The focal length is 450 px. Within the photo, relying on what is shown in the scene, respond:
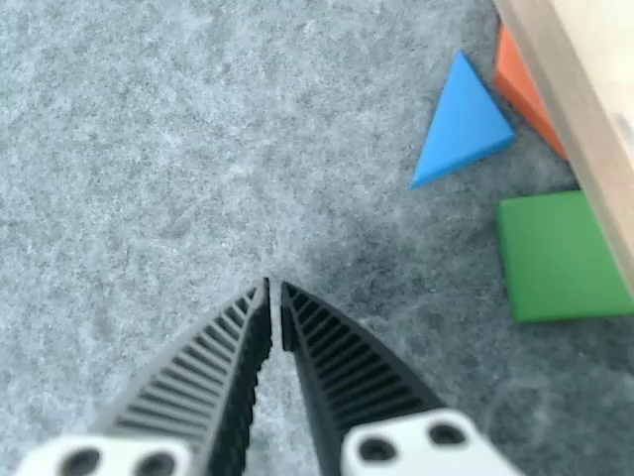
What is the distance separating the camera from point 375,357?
0.096 meters

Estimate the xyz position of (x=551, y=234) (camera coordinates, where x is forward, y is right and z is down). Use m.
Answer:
(0.112, 0.060, 0.000)

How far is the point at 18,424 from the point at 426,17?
0.197 m

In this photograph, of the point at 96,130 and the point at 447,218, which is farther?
the point at 96,130

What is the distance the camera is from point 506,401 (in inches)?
4.87

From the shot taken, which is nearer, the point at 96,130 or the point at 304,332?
the point at 304,332

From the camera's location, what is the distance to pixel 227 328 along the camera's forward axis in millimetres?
106

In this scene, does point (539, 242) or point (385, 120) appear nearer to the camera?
point (539, 242)

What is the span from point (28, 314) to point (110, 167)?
62 mm

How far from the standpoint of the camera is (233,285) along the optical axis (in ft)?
0.484

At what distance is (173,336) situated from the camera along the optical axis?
0.150m

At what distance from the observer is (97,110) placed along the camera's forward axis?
6.66 inches

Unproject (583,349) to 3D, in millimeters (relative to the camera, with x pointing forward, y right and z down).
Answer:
(121, 74, 31)

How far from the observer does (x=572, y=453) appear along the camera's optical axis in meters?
0.119

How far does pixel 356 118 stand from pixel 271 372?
84 mm

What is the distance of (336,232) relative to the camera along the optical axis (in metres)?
0.141

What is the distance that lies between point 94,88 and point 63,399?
11.3 cm
